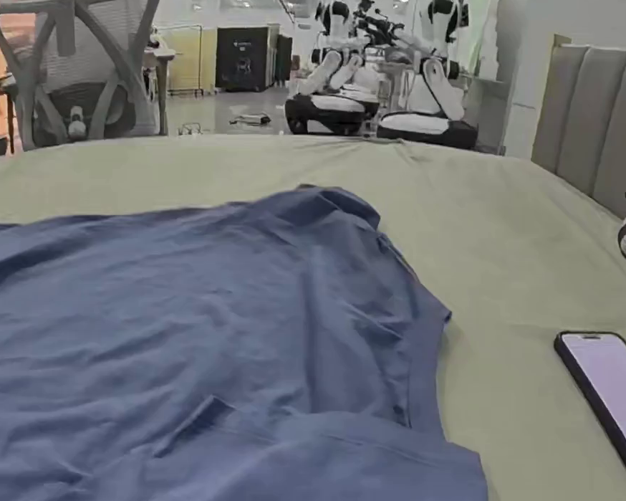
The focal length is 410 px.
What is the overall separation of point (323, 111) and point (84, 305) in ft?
11.308

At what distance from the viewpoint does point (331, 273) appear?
0.358m

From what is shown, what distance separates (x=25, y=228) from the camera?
0.454 metres

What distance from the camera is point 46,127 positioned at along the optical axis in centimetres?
114.7

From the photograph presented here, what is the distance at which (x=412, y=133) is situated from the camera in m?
2.700

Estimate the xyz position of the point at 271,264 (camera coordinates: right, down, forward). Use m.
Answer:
(-0.039, 0.012, 0.380)

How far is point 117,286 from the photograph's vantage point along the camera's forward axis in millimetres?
343

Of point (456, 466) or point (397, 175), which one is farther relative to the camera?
point (397, 175)

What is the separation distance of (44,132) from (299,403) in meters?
1.377

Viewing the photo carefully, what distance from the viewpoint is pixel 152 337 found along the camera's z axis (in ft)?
0.924

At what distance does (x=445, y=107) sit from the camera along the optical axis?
2770 millimetres

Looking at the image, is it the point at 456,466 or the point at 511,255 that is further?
the point at 511,255

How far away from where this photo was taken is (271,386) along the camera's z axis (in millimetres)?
243

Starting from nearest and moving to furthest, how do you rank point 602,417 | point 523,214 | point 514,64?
point 602,417, point 523,214, point 514,64

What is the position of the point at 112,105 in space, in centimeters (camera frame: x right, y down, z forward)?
(-64.6, -48.6, 119.0)

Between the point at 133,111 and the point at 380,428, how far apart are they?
137.8cm

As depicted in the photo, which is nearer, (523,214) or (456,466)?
(456,466)

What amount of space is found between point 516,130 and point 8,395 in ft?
10.426

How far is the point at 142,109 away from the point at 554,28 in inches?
105.76

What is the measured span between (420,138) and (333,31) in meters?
1.374

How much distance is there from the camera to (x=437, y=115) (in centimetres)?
295.1

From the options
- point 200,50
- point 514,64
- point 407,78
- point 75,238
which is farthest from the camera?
point 200,50

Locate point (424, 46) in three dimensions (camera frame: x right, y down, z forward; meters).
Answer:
(0.689, -1.394, 2.485)
